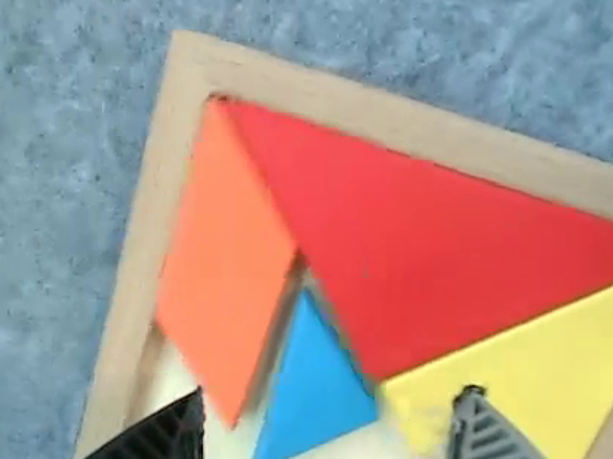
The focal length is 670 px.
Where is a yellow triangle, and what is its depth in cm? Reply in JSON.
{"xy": [555, 372], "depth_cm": 14.1}
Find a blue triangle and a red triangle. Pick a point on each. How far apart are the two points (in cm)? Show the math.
Blue triangle: pixel (322, 399), depth ≈ 14.9 cm
Red triangle: pixel (430, 258), depth ≈ 13.5 cm
Gap in the image plane ≈ 3.6 cm
Depth gap = 14.9 − 13.5 = 1.4 cm
Distance = √(gap in the image plane² + depth gap²) = √(3.6² + 1.4²) = 3.9 cm
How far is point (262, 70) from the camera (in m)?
0.13
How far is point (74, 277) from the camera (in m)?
0.15
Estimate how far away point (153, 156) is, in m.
0.13
